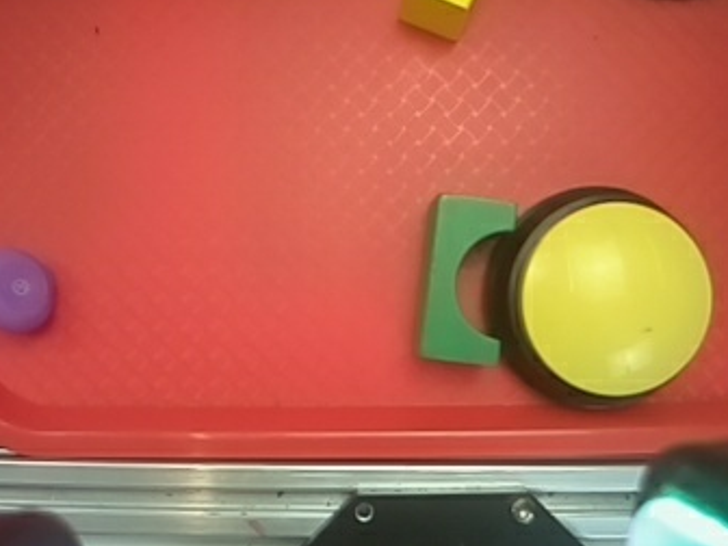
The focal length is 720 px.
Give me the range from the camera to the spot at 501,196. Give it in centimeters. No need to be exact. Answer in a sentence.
The z-distance from the camera to the spot at 501,196 is 30 cm.

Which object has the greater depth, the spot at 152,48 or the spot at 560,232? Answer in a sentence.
Given the spot at 152,48 and the spot at 560,232, the farther one from the lens is the spot at 152,48.

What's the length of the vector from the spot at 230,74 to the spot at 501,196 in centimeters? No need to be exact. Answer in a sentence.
Measured in 3D, the distance from the spot at 230,74 to the spot at 501,196 is 12 cm.

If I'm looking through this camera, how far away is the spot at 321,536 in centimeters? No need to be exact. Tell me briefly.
The spot at 321,536 sits 27 cm from the camera.

